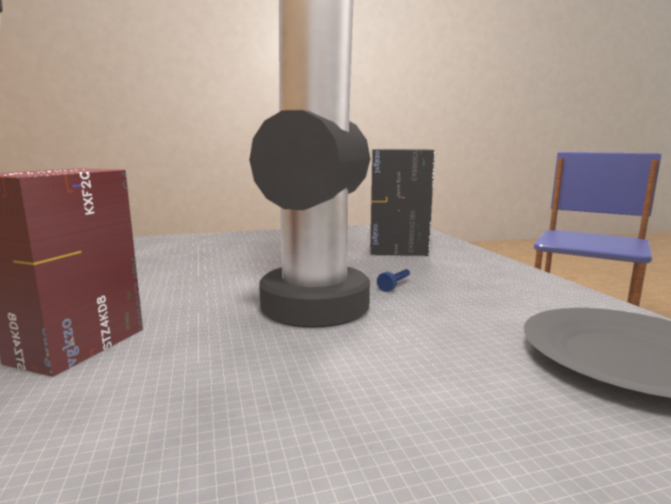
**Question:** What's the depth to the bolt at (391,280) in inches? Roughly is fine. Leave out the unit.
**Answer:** 21

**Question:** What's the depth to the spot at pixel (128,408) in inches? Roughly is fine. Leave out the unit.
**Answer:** 12

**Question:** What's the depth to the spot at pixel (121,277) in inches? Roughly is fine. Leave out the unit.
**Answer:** 16

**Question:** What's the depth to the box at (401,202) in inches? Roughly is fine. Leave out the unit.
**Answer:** 27

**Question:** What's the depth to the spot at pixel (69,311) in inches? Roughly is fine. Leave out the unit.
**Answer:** 14

